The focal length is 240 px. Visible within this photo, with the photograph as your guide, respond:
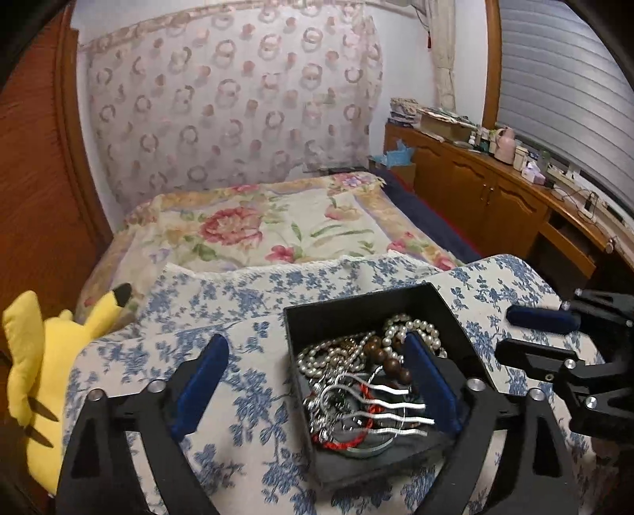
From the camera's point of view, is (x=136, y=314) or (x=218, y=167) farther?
(x=218, y=167)

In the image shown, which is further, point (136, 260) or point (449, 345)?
point (136, 260)

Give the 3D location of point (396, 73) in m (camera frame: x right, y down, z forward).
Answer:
(0.679, -1.684, 1.504)

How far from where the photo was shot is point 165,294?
0.52 metres

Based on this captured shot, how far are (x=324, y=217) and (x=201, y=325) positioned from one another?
2.119ft

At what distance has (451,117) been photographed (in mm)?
1208

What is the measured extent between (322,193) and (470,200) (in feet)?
3.04

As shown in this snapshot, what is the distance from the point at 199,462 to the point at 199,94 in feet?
6.30

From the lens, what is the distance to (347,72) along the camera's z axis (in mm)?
1411

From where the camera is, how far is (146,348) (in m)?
0.20

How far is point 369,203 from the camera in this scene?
1038 millimetres

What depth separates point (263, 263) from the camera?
72.6 centimetres

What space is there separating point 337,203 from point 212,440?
3.283 feet

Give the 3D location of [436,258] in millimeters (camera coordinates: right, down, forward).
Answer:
(394, -36, 734)

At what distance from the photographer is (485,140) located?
4.058 feet

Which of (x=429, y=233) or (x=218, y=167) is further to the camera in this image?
(x=218, y=167)

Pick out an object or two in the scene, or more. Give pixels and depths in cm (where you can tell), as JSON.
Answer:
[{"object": "floral bedspread", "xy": [277, 226], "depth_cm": 89.9}, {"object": "cluttered wooden cabinet", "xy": [495, 190], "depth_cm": 104.2}, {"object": "blue-flowered cushion", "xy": [246, 301], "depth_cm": 52.6}, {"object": "yellow plush toy", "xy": [44, 357]}, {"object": "silver wavy hairpiece", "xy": [396, 405], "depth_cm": 15.0}, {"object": "black box", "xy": [357, 307], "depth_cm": 19.1}]

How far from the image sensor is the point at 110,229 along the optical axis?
149.1 cm
